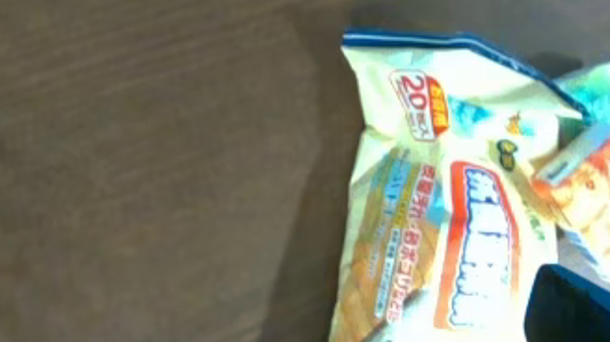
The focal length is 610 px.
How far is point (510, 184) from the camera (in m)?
0.313
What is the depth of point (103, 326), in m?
0.332
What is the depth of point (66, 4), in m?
0.350
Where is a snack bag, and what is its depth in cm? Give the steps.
Pixel: (449, 242)
Opposite edges: (347, 224), (553, 237)
Apparent span = sqrt((553 - 347)^2 + (237 - 224)^2) = 206 px
Actual span: about 10.8 cm
Depth = focal length * actual span / apparent span = 610 * 10.8 / 206 = 32.0 cm
